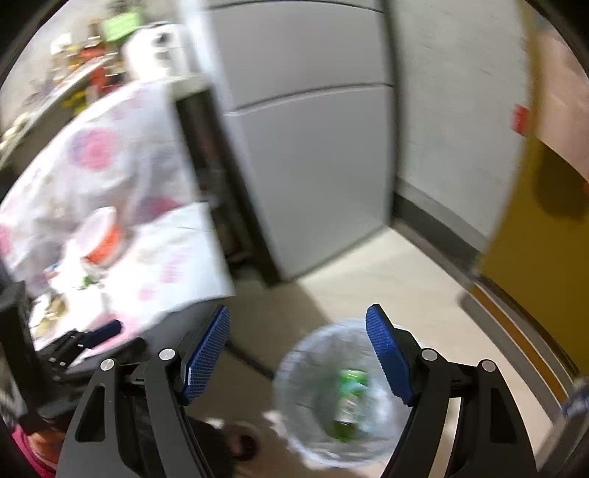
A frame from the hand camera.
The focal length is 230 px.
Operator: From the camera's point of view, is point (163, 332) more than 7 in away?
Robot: Yes.
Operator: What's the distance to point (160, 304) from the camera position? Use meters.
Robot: 0.253 m.
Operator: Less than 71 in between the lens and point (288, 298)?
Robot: Yes.
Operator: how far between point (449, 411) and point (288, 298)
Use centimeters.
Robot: 66.3 cm.
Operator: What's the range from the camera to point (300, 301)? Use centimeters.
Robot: 77.2 cm.
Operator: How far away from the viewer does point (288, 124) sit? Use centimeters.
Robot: 48.0 cm.
